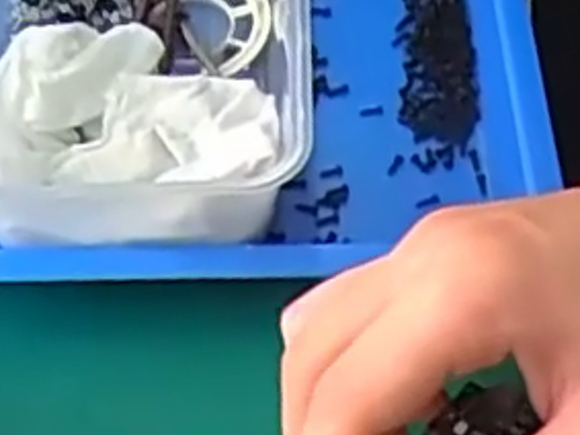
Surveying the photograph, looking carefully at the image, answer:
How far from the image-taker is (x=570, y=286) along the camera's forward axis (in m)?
0.276

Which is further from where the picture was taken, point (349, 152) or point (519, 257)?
point (349, 152)

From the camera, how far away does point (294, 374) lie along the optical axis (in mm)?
304

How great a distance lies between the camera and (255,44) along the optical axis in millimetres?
423

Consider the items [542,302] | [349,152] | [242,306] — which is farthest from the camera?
[349,152]

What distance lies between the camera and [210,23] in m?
0.437

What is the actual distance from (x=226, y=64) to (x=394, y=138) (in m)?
0.063

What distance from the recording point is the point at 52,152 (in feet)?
1.266

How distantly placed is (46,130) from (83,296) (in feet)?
0.191

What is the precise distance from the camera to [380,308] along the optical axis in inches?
11.48

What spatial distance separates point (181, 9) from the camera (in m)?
0.434

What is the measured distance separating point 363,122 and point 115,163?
0.295ft

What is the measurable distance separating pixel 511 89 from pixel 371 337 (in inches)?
6.33

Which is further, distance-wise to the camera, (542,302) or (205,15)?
(205,15)

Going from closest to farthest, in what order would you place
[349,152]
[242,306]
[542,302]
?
[542,302], [242,306], [349,152]

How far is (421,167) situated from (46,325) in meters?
0.133

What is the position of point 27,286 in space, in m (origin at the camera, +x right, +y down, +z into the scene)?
(-0.078, 0.020, 0.360)

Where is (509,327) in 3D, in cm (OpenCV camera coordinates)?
(4.8, 2.4, 27.4)

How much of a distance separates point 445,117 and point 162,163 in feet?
0.343

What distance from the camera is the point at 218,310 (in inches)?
14.27

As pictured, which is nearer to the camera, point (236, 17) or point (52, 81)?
point (52, 81)

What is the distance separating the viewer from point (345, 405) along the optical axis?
0.279 m

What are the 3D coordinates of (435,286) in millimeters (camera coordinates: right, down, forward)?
(32, 15, 278)
